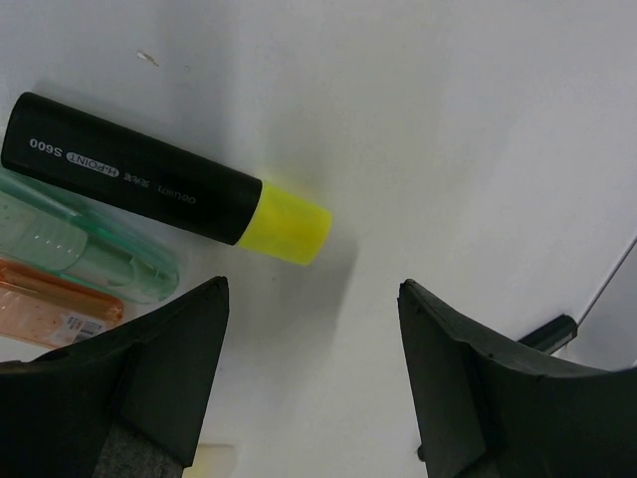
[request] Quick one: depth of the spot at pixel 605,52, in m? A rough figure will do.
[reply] Its depth is about 0.17 metres.
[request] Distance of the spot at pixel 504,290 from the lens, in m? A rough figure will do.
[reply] It's roughly 0.24 metres from the lens.
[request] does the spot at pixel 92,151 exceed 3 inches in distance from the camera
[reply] Yep
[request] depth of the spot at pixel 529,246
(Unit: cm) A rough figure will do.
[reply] About 23 centimetres.
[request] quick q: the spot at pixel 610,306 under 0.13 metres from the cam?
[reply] Nope
